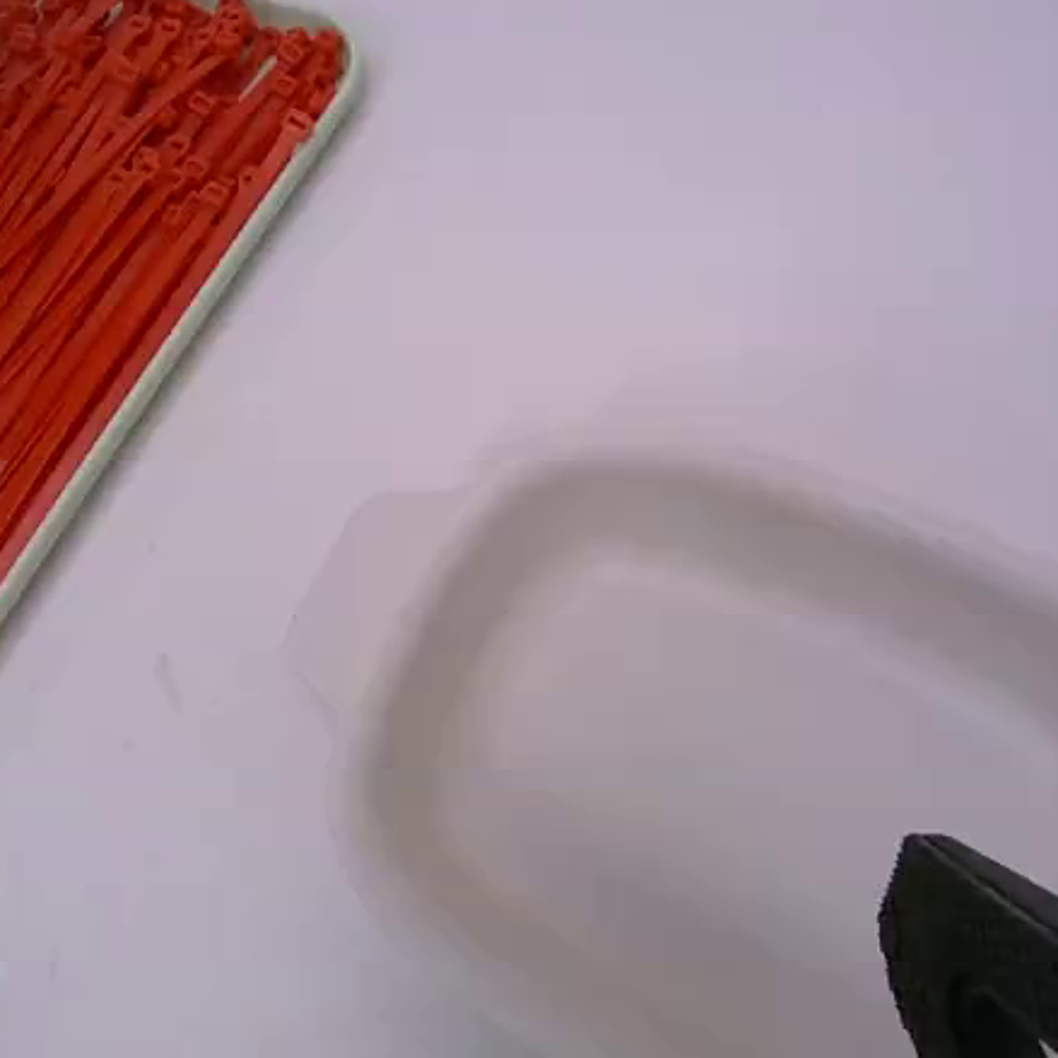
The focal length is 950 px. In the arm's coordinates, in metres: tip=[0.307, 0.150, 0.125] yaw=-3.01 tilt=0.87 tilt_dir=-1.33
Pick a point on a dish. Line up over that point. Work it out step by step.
Dish: pixel (743, 685)
Going straight down, the gripper lands at: (525, 931)
Gap right in the image ≈ 0.062 m
Gap up in the image ≈ 0.061 m
Image right, in the arm's axes = (cos(yaw), sin(yaw)) = (cos(-3.01), sin(-3.01)) = (-0.991, -0.131)
Image up, in the arm's axes = (-sin(yaw), cos(yaw)) = (0.131, -0.991)
Move = gap right × image right + gap up × image up = 0.062 × (-0.991, -0.131) + 0.061 × (0.131, -0.991) = (-0.053, -0.069) m
New position = tip + move = (0.307, 0.150) + (-0.053, -0.069) = (0.254, 0.081) m
Length of the move = √((-0.053)² + (-0.069)²) = 0.087 m
Lined up before the move (within 0.02 m)? 0.087 ≥ 0.02, so no
